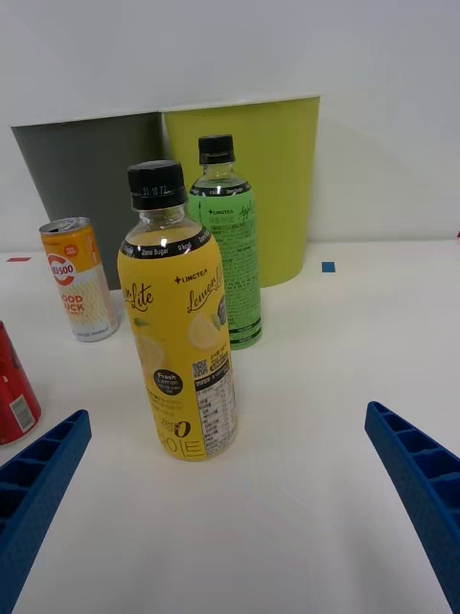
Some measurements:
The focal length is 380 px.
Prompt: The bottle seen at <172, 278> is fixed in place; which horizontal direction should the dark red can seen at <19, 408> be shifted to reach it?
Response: Right

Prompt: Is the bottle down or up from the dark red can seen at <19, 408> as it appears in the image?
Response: Up

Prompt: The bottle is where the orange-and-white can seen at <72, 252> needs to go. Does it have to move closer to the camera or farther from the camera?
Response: Closer

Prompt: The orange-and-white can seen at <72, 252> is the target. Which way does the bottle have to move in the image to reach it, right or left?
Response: Left

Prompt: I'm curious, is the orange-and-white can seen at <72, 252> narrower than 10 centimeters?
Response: Yes

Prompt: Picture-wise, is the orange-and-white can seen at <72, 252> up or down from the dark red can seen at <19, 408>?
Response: Up

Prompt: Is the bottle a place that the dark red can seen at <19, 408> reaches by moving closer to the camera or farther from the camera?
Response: Closer

